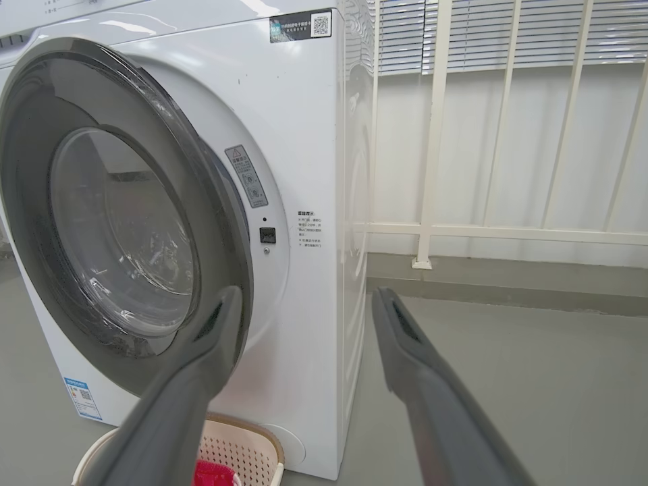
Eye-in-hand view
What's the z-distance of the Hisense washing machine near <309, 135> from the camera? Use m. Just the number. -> 0.39
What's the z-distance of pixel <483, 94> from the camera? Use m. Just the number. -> 1.30
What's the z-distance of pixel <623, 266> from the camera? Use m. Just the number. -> 1.39
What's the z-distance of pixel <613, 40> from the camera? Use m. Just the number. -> 1.09
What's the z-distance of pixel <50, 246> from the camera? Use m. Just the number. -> 0.52
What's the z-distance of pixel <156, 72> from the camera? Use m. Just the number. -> 0.42
